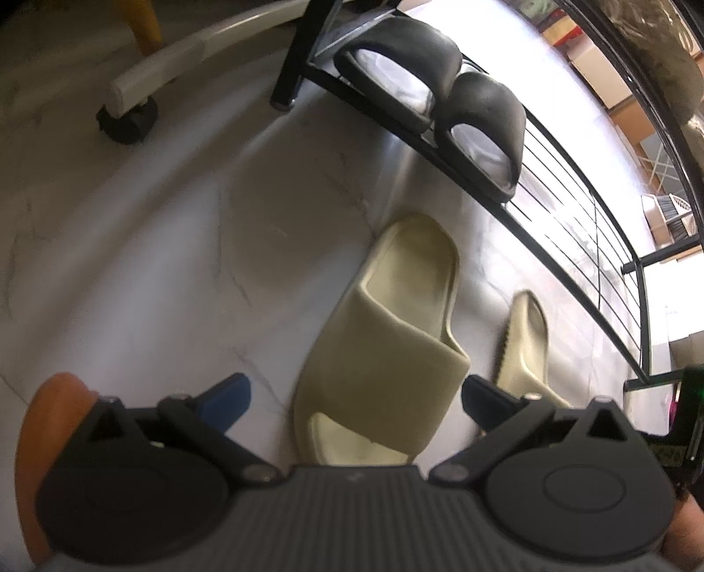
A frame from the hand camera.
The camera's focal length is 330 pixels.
**Is the spot at pixel (254, 43) more remote from the camera than the spot at pixel (153, 160)? Yes or no?**
yes

**Which of the spot at pixel (343, 60) and the spot at pixel (125, 388) is at the front, depth-wise?**
the spot at pixel (125, 388)

**What's the z-distance of the spot at pixel (507, 295) from the camera?**
about 34.5 centimeters

**If I'm looking through this camera, how far away is the spot at pixel (128, 199)?**
about 19.1 centimeters

**From where this photo was taken, how far away is the spot at pixel (186, 213)?**
about 21.1 centimeters

**Tell me the distance between the spot at pixel (254, 43) and the spot at pixel (186, 213).**
about 24.6 centimeters

